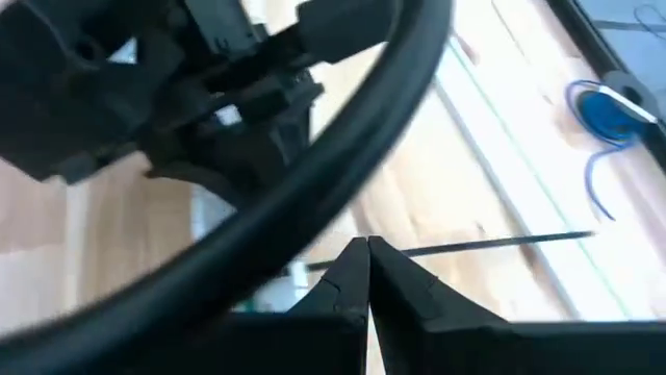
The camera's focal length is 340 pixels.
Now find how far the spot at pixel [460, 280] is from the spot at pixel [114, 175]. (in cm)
25.0 cm
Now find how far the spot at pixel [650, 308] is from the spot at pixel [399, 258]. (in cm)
32.3 cm
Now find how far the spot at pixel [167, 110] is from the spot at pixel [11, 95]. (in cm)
5.2 cm
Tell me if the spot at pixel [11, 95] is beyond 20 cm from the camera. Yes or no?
No
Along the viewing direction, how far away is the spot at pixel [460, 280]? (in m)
0.248 m
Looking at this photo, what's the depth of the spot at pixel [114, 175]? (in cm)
21.9 cm
